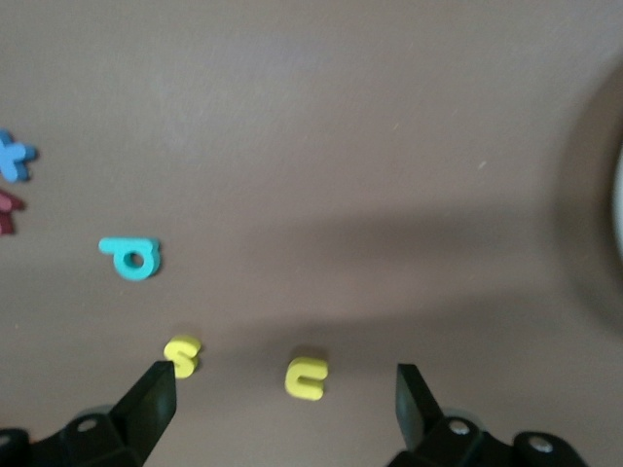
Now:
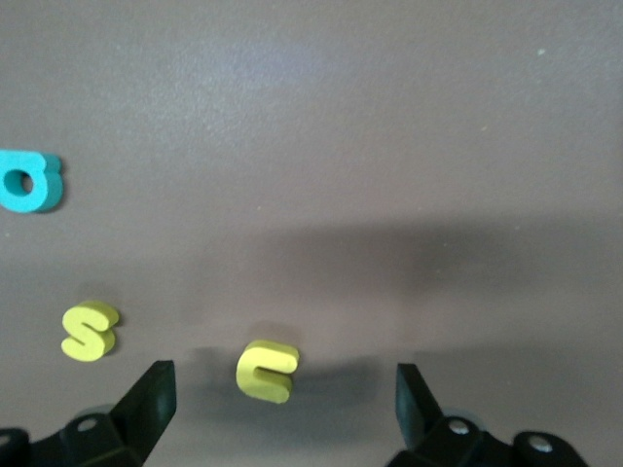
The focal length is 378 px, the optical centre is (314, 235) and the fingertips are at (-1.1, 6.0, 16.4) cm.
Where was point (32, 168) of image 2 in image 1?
[144, 251]
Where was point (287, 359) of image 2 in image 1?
[320, 370]
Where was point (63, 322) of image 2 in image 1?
[165, 352]
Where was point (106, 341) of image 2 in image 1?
[194, 363]
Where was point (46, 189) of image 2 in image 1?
[152, 263]
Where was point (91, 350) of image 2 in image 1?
[184, 370]
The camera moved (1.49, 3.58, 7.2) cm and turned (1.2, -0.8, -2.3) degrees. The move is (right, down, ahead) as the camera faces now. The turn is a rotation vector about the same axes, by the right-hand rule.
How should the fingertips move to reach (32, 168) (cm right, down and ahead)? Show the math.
Match in image 1: (144, 251)
Lens distortion: small
With the camera's turn undone = (144, 251) rotated by (-1.2, 0.8, 2.3) degrees = (149, 252)
Shift in x = 149 - 32 = 117 px
Pixels from centre = 149 - 314 = -165 px
Depth = (focal length * move right - pixels from centre * move ahead) / shift = (378 * 1.49 - (-165) * 7.2) / 117 = (563.22 - (-1188)) / 117 = 1751.22 / 117 = 15.0 cm
Right of the camera = (x - centre x) * depth / focal length = (32 - 314) * 15.0 / 378 = -11.2 cm
Down from the camera = (y - centre y) * depth / focal length = (168 - 235) * 15.0 / 378 = -2.7 cm
From the fingertips = (right, down, depth) - fingertips = (-11.2, -2.7, 15.0) - (-1.1, 6.0, 16.4) = (-10.1, -8.7, -1.4) cm
If I closed now, would that point be between the fingertips? no
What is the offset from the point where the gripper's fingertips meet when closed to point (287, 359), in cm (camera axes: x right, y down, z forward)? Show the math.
Match in image 1: (320, 370)
Lens distortion: small
With the camera's turn undone = (320, 370) rotated by (-1.2, 0.8, 2.3) degrees = (320, 379)
Shift in x = 320 - 287 = 33 px
Pixels from centre = 320 - 314 = 6 px
Depth = (focal length * move right - pixels from centre * move ahead) / shift = (378 * 1.49 - 6 * 7.2) / 33 = (563.22 - 43.2) / 33 = 520.02 / 33 = 15.8 cm
Right of the camera = (x - centre x) * depth / focal length = (287 - 314) * 15.8 / 378 = -1.1 cm
Down from the camera = (y - centre y) * depth / focal length = (359 - 235) * 15.8 / 378 = 5.2 cm
From the fingertips = (right, down, depth) - fingertips = (-1.1, 5.2, 15.8) - (-1.1, 6.0, 16.4) = (0.0, -0.8, -0.6) cm
If I closed now, would that point be between the fingertips? yes
